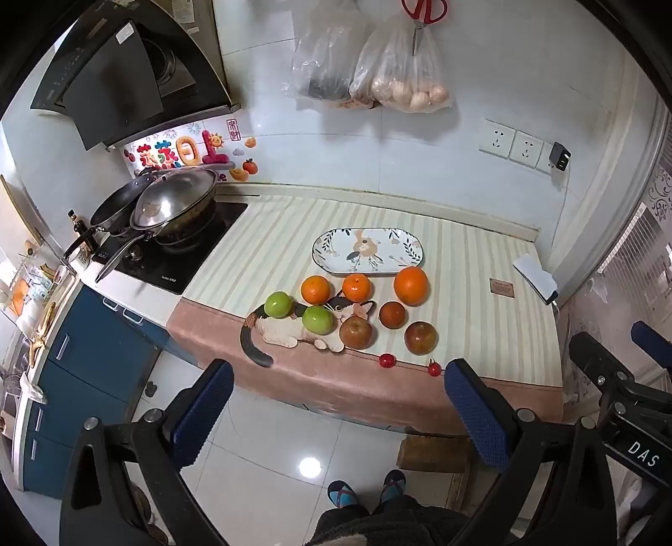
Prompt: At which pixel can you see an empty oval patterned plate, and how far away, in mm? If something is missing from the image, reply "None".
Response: <368, 250>, 664 millimeters

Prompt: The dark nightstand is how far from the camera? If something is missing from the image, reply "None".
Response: None

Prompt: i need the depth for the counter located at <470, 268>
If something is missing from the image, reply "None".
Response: 621 millimeters.

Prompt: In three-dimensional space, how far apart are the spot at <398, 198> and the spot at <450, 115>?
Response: 308 millimeters.

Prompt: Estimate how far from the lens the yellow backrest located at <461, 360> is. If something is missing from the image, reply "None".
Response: None

